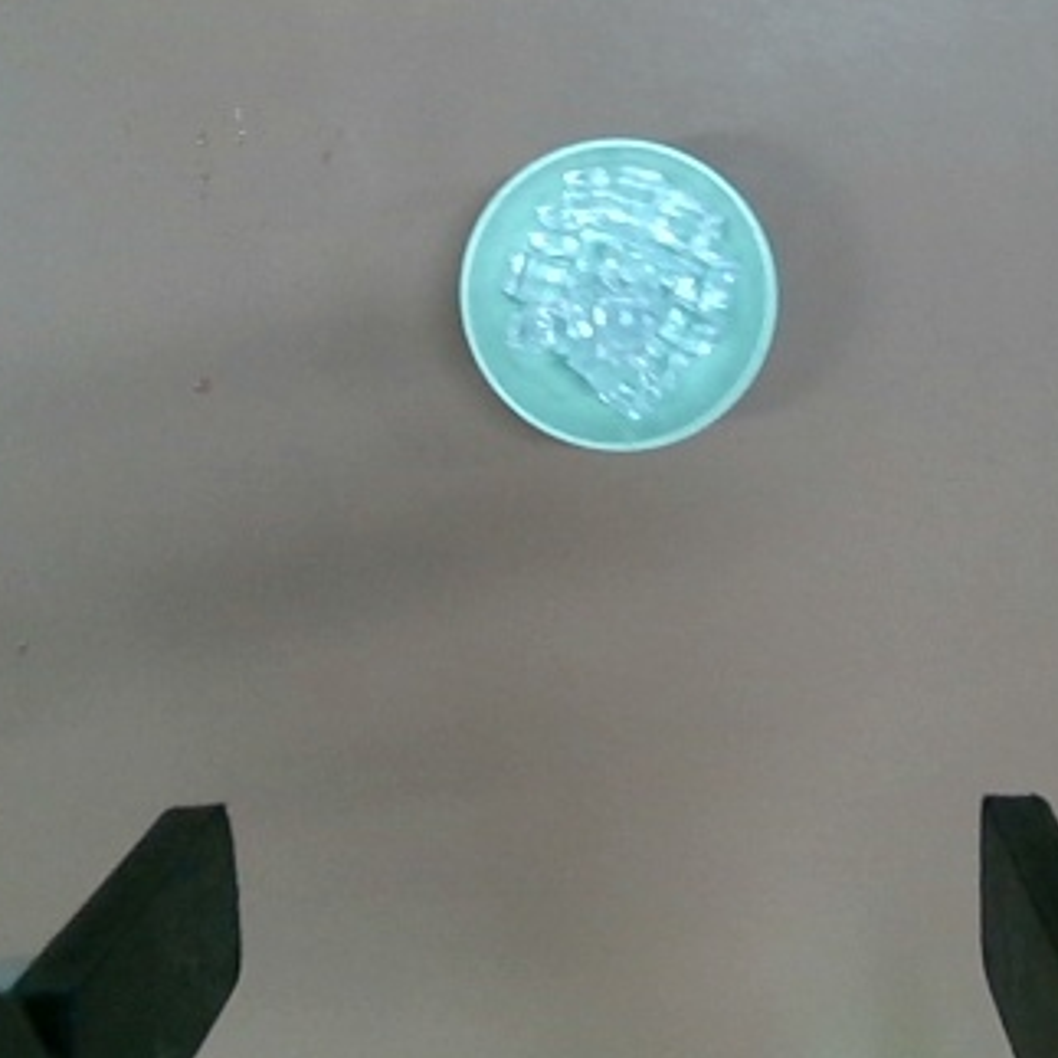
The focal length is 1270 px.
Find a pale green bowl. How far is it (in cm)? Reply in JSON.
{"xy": [535, 381], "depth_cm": 56.4}
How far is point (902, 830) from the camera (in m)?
0.644
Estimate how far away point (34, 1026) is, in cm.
11.0
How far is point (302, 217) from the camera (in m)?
0.582
